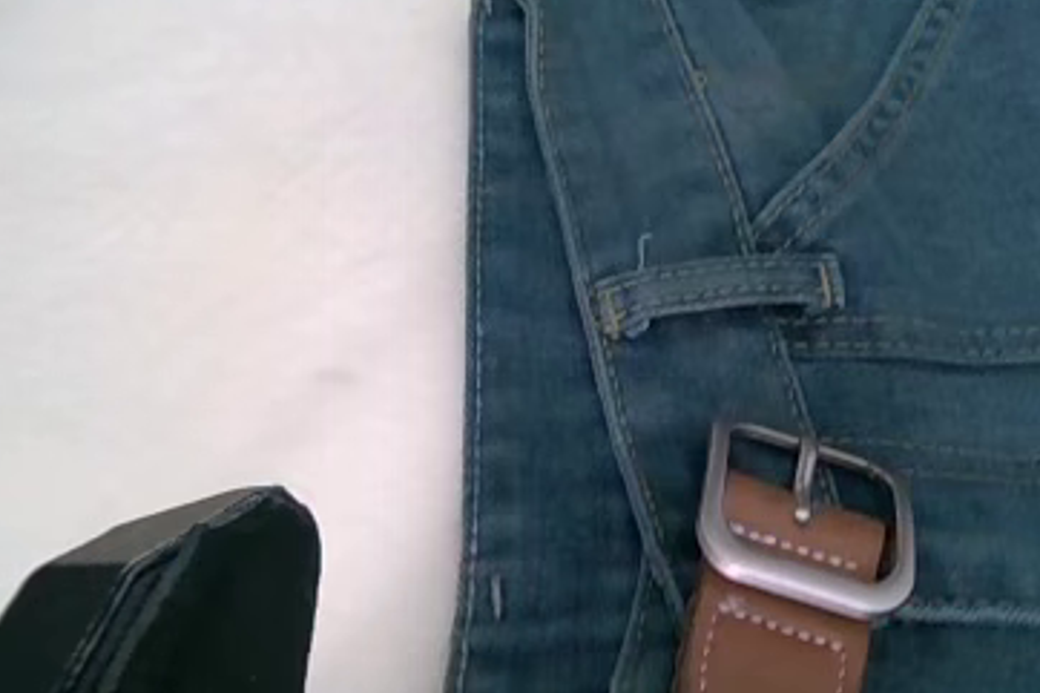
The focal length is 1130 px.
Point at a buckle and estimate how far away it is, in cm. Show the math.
Location: (774, 573)
Edge pixels: (706, 490), (915, 553)
Size in the image = sqrt((915 - 706)**2 + (553 - 490)**2) = 218 px
True size ~ 3.8 cm
Depth = focal length * true size / size in the image = 1130 * 3.8 / 218 = 19.7 cm
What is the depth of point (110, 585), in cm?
6.9
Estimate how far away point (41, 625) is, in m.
0.066
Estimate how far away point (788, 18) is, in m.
0.292
